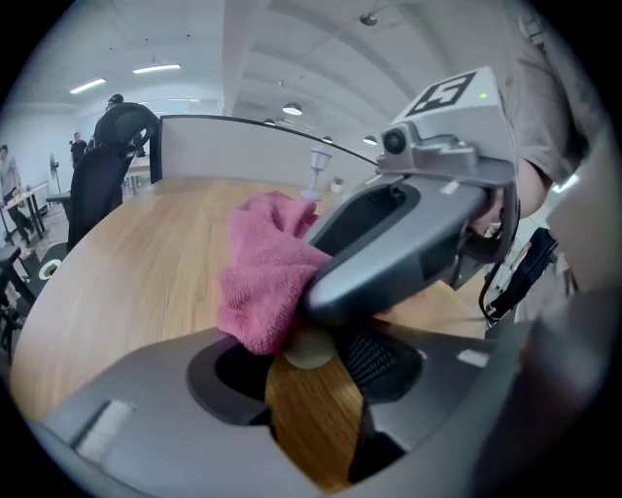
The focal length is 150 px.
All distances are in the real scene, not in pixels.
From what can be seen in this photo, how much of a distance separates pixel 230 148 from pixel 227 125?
0.09 meters

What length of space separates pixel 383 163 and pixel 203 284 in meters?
0.21

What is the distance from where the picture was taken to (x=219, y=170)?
1.683 feet

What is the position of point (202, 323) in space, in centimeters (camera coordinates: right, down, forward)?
(-8.6, 6.1, 9.6)

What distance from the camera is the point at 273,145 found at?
0.55 meters

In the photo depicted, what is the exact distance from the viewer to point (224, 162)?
1.663 ft

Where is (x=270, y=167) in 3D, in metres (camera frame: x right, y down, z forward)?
(-0.173, -0.361, 0.602)

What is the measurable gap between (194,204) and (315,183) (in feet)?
1.27

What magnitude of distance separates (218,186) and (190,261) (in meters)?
0.38

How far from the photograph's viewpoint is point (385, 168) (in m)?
0.12

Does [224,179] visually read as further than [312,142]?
No

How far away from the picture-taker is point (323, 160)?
440 millimetres

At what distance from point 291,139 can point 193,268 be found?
66.7 centimetres

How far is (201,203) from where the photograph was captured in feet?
0.91

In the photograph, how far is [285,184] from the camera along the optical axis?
0.66 meters

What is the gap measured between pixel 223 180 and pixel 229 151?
13.3 cm

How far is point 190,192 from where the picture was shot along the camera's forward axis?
32.2cm

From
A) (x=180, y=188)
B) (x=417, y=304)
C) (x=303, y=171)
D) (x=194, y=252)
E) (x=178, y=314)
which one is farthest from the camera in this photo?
(x=303, y=171)

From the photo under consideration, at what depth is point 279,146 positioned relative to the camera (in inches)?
22.21

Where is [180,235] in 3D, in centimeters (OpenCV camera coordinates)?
(-18.6, -1.7, 17.2)

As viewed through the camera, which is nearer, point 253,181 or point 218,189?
point 218,189

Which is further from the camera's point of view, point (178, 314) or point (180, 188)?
point (180, 188)

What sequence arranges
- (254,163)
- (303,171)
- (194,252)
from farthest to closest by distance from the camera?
(303,171), (254,163), (194,252)
